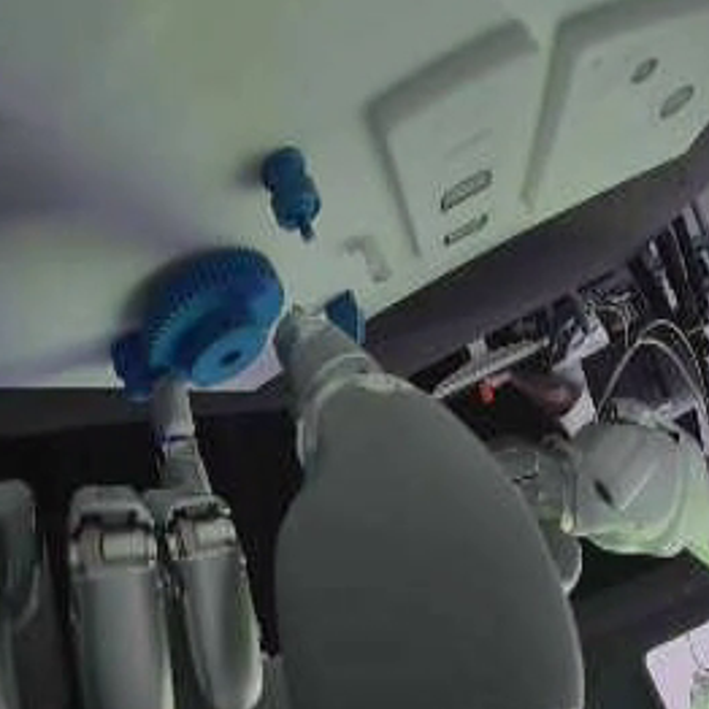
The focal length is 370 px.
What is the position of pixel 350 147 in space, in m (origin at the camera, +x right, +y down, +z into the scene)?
(0.001, -0.053, 0.114)

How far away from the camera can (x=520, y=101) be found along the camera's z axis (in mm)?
115

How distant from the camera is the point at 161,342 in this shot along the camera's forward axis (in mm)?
125

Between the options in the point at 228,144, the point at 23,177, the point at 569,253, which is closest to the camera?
the point at 23,177

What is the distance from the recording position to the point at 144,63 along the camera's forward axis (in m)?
0.06

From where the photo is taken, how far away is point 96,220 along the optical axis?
80mm

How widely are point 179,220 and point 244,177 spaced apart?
22mm

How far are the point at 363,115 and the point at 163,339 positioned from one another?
0.09 metres

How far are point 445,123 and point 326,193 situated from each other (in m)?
0.04

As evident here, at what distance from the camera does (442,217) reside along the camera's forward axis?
0.544 ft

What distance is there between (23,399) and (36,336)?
0.164 ft

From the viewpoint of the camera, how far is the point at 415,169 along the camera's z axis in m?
0.13

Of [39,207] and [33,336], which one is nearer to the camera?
[39,207]

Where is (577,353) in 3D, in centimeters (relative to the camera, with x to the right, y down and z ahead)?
(93.2, -4.3, 141.4)

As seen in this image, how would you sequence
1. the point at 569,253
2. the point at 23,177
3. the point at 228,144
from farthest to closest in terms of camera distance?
the point at 569,253
the point at 228,144
the point at 23,177

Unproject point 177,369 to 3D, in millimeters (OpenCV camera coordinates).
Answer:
(-73, 3, 139)

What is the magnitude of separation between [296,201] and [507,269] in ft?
0.89

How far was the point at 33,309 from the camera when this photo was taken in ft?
0.29

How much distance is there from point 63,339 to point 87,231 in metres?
0.05

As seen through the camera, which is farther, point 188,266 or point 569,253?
point 569,253

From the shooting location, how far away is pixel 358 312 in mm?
215

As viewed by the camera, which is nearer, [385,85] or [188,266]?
[385,85]

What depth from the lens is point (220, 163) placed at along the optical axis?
93 mm
